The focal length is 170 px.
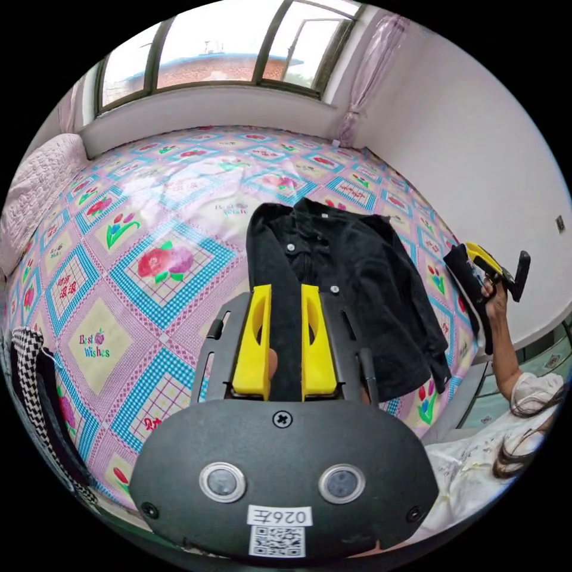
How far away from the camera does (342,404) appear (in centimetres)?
5.0

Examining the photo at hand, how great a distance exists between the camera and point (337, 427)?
0.142 ft

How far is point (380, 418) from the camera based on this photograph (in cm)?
4.5

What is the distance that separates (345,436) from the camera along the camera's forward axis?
0.04 metres

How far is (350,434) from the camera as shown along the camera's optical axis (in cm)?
4.1

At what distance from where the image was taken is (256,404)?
0.167 feet

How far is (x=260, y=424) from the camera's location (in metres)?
0.04

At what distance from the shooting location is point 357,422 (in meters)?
0.04

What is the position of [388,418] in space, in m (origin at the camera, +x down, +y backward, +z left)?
(0.046, -0.044, -0.036)

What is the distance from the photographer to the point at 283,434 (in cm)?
4.2

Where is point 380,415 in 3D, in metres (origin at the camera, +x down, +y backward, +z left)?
(0.045, -0.046, -0.033)

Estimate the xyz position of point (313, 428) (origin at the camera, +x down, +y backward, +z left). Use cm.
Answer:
(4.4, -4.4, -0.8)

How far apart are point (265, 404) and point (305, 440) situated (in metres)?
0.02
